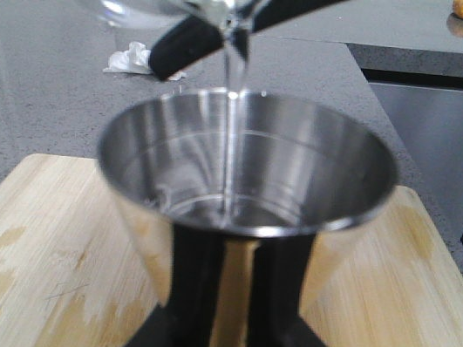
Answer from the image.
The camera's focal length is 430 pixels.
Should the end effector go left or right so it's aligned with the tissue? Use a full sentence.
Relative to the end effector, the tissue falls on the left.
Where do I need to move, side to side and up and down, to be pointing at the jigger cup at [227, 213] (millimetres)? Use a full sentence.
Lining up the fingers on the jigger cup means moving them 1mm to the right and 34mm up.
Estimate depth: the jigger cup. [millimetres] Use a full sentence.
The depth at the jigger cup is 96mm.
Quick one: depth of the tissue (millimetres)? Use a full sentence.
The z-distance from the camera to the tissue is 494mm.
